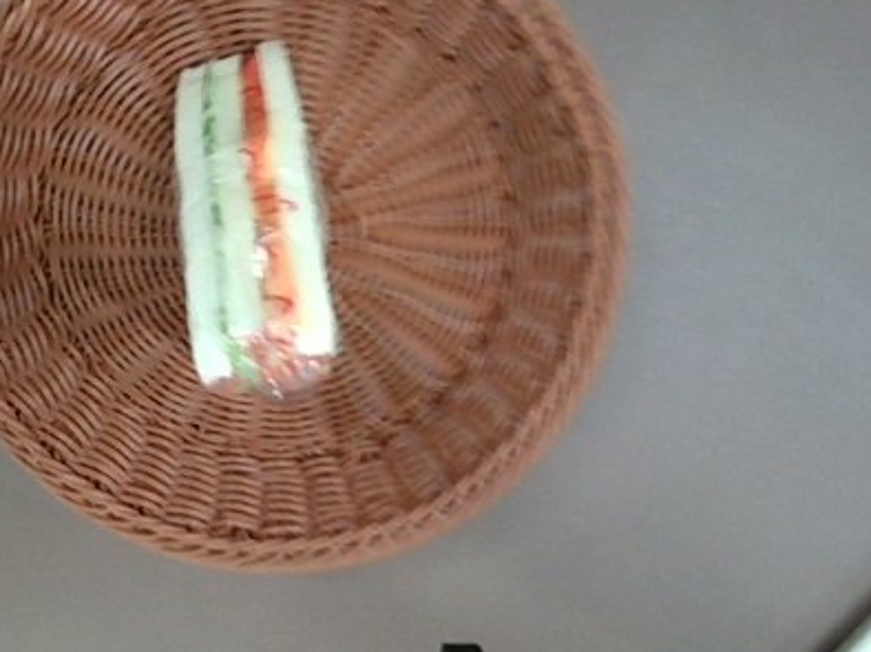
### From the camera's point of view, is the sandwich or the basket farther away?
basket

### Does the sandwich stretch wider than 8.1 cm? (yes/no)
No

